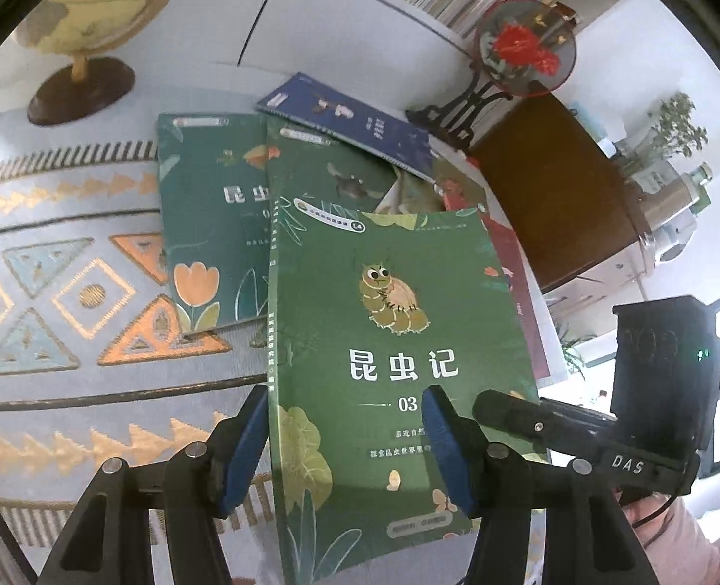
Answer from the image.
the depth at the brown cabinet at [563, 194]? A rough figure will do. Answer in a sentence. Answer: Measured from the camera, the brown cabinet at [563, 194] is 446 millimeters away.
How much farther off is the black stand at [463, 108] than point [154, 455]? A rough figure will do. Answer in a sentence. Answer: The range offset of the black stand at [463, 108] beyond point [154, 455] is 346 millimeters.
Distance of point [376, 426] from the lens? A rough figure will do. Answer in a sentence. Answer: From the viewpoint of this photo, point [376, 426] is 136 millimeters away.
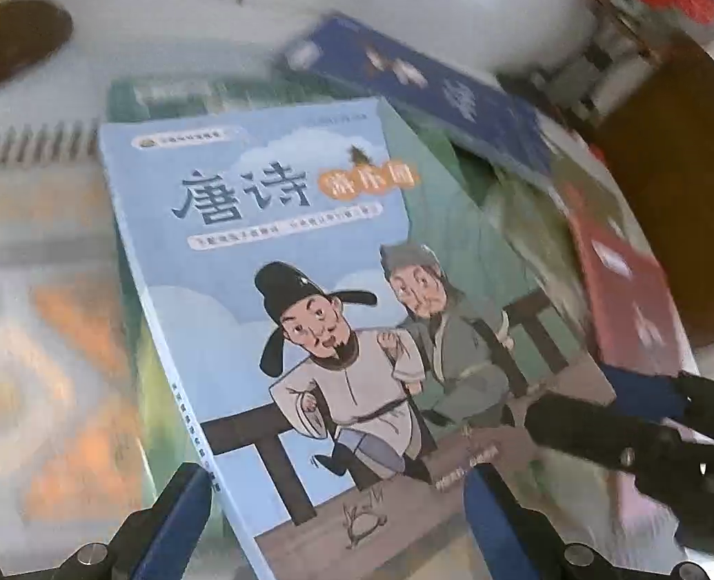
the depth at the light-blue poetry book at [272, 227]? A rough figure will do. Answer in a sentence. Answer: Measured from the camera, the light-blue poetry book at [272, 227] is 169 millimeters away.
How much farther off is point [348, 181] than point [441, 370]? A rough figure will do. Answer in a sentence. Answer: The range offset of point [348, 181] beyond point [441, 370] is 41 millimeters.
Distance of point [379, 187] from the lens? A rough figure will do. Answer in a sentence. Answer: From the viewpoint of this photo, point [379, 187] is 202 millimeters away.
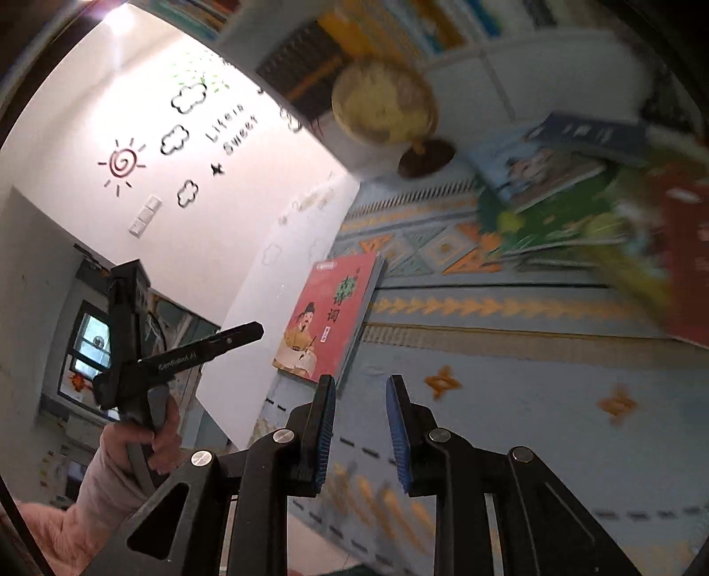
the depth at the patterned blue rug at [510, 390]? A rough figure will do. Answer in a sentence. Answer: Measured from the camera, the patterned blue rug at [510, 390] is 227 millimeters away.
How much farther off is point [293, 151] than point [352, 360]? A rough figure will do. Answer in a sentence. Answer: The range offset of point [293, 151] beyond point [352, 360] is 1420 millimeters.
Distance of point [449, 327] from the lens? A rough figure will do. Answer in a sentence. Answer: From the viewpoint of this photo, point [449, 327] is 307 millimeters away.
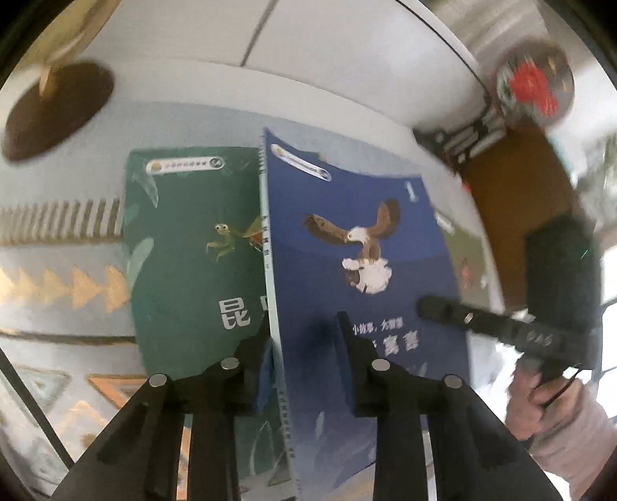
the depth at the blue book at [363, 269]? A rough figure will do. Answer in a sentence. Answer: Measured from the camera, the blue book at [363, 269] is 162 millimeters away.
How much farther off is point [506, 218] than point [322, 70]? A rough figure will do. Answer in a sentence. Answer: The range offset of point [506, 218] beyond point [322, 70] is 125 millimeters.
Distance of point [207, 205] from the lens? A rough figure will do. Answer in a sentence. Answer: From the viewpoint of this photo, point [207, 205] is 140 millimeters away.
